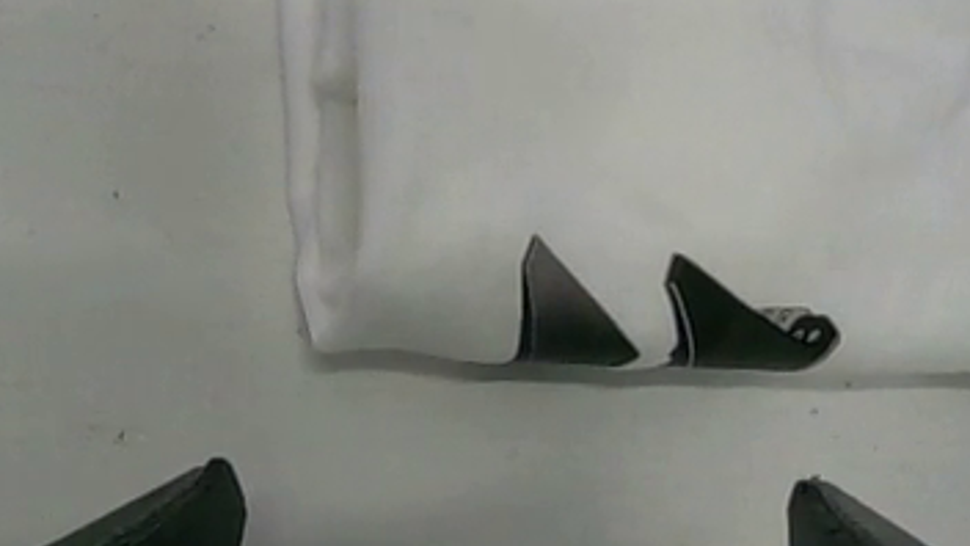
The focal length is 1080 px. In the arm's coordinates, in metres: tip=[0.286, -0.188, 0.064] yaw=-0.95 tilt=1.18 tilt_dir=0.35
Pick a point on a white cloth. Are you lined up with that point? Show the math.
White cloth: pixel (615, 31)
Spot straight below the gripper: (368, 521)
Error right in the image ≈ 0.028 m
Error up in the image ≈ 0.087 m
Image right, in the arm's axes = (cos(yaw), sin(yaw)) = (cos(-0.95), sin(-0.95)) = (0.582, -0.813)
Image up, in the arm's axes = (-sin(yaw), cos(yaw)) = (0.813, 0.582)
Move = error right · image right + error up · image up = 0.028 · (0.582, -0.813) + 0.087 · (0.813, 0.582) = (0.087, 0.028) m
Goal = tip + move = (0.286, -0.188) + (0.087, 0.028) = (0.373, -0.160) m
Distance to move = √(0.087² + 0.028²) = 0.091 m
Lined up (within 0.02 m)? 0.091 ≥ 0.02, so no
